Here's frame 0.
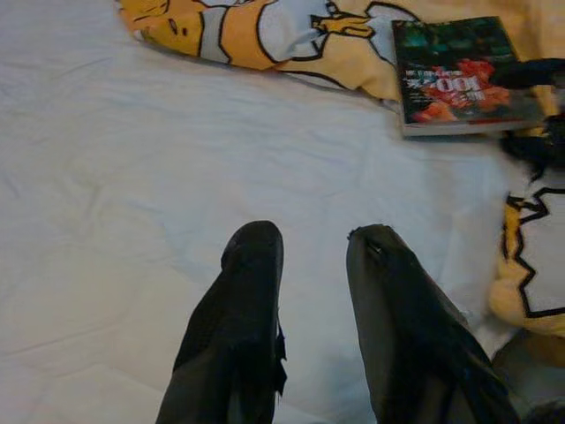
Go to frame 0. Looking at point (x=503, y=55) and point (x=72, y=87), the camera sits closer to point (x=503, y=55).
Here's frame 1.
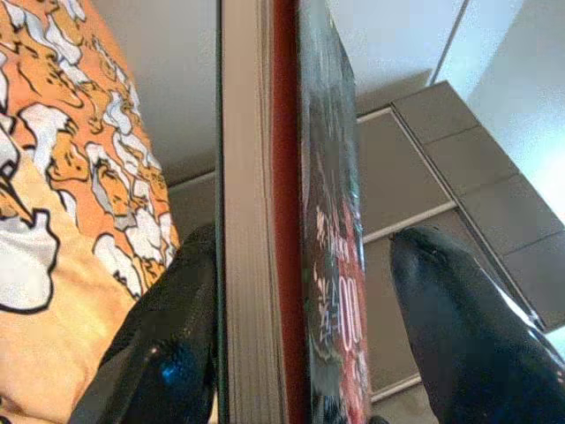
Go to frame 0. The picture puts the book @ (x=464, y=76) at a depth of 41.9 centimeters.
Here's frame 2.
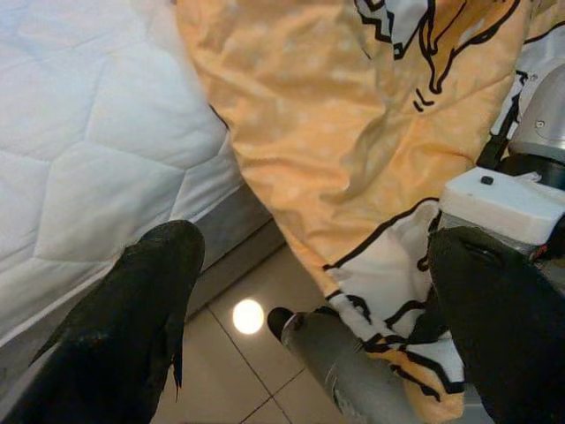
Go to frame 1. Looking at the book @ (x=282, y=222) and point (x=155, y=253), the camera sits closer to the book @ (x=282, y=222).
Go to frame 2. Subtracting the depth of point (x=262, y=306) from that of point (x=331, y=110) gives -49.8 centimeters.
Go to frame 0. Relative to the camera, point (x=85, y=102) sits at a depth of 50.6 centimeters.
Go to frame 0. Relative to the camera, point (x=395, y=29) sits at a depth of 47.4 centimeters.
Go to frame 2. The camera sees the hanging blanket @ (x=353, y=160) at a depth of 31.3 centimeters.
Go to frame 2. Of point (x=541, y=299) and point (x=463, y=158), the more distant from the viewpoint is point (x=463, y=158).
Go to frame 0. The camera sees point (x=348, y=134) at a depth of 41.9 centimeters.
